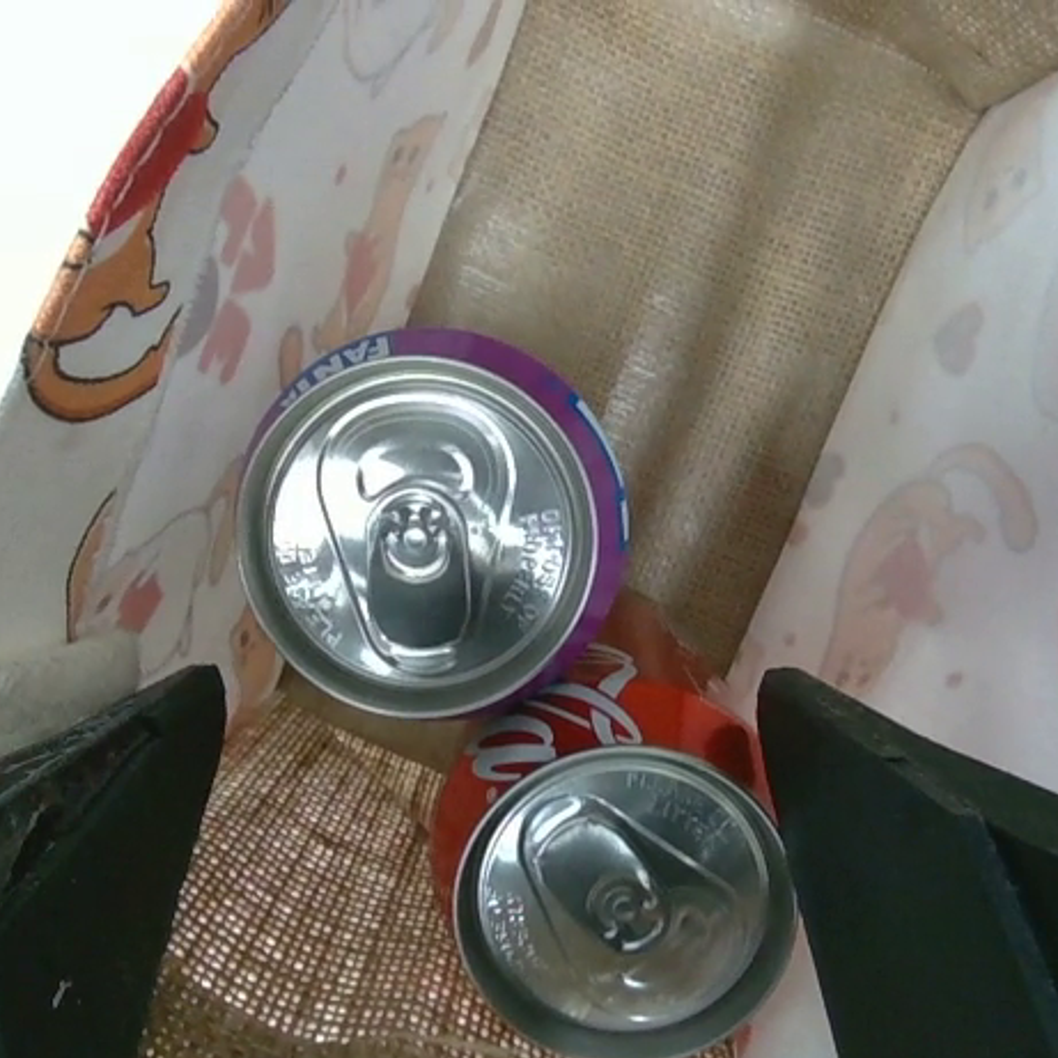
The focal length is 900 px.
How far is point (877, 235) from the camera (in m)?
0.234
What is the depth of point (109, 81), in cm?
23.3
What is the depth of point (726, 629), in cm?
25.0
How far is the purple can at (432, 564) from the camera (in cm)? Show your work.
Physical span ≈ 5.7 cm
Endpoints: (432, 329), (432, 717)
Span in pixels = 717 - 329 = 388 px
Distance from the camera = focal length × physical span / span in pixels = 900 × 5.7 / 388 = 13.2 cm
